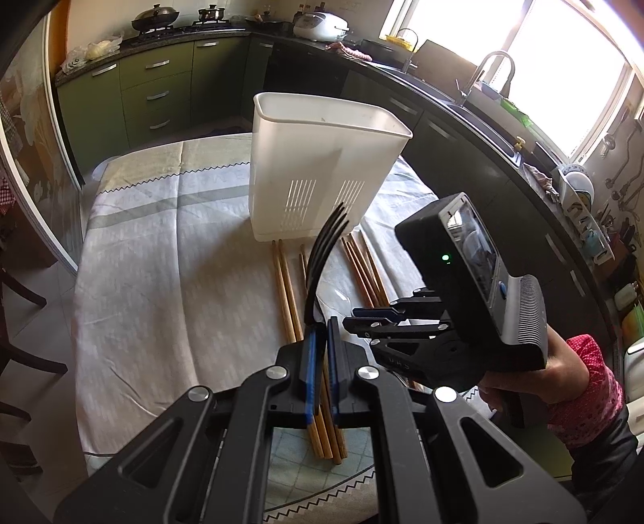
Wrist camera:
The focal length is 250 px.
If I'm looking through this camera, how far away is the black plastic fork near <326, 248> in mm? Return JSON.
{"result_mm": 130}
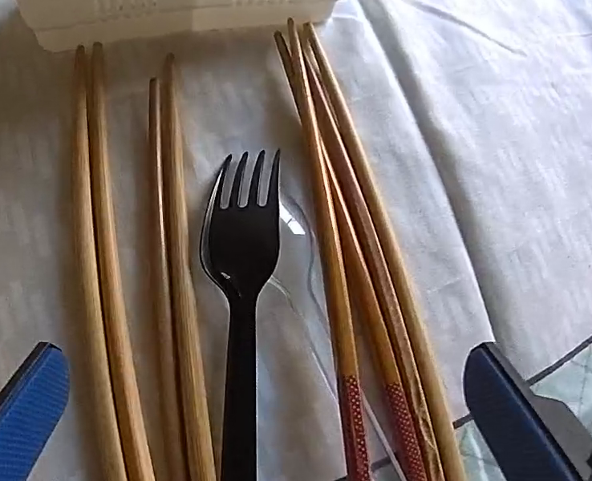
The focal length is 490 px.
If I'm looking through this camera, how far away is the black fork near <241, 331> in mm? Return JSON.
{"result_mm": 155}
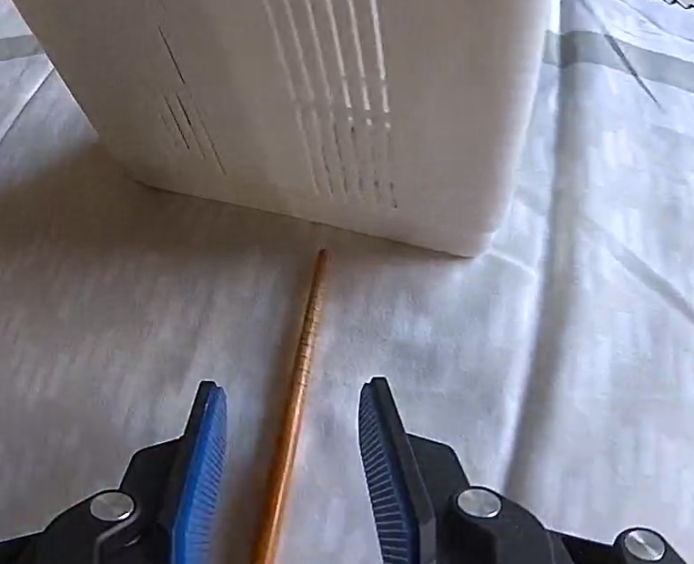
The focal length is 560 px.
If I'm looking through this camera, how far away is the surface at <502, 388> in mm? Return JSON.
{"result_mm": 148}
